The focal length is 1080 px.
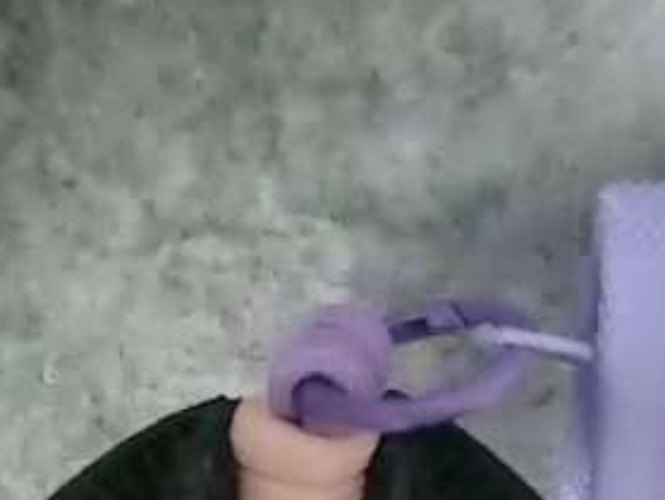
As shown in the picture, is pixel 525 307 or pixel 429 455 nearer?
pixel 429 455

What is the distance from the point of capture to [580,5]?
0.117m

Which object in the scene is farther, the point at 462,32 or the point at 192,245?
the point at 192,245

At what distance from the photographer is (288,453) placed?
0.110 meters

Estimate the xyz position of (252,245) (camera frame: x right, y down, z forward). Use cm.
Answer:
(-1.0, -0.1, 14.0)

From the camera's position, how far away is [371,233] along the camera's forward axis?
0.137m

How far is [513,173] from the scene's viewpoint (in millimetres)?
130

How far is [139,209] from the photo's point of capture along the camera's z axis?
0.455 feet

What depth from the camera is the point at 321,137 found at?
0.426 feet

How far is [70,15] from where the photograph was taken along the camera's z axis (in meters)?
0.125

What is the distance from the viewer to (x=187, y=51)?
126 mm

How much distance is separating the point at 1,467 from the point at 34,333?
0.028 metres

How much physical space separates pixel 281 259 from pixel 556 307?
3.7 cm

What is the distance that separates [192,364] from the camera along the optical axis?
152mm

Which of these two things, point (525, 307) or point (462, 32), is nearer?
point (462, 32)

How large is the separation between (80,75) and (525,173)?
0.054 meters

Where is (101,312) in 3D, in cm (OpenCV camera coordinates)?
(-3.2, 0.9, 14.9)

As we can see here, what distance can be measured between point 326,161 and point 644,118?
0.038 metres

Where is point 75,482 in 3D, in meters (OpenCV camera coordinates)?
(-0.026, 0.024, 0.110)

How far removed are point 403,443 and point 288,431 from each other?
0.015m
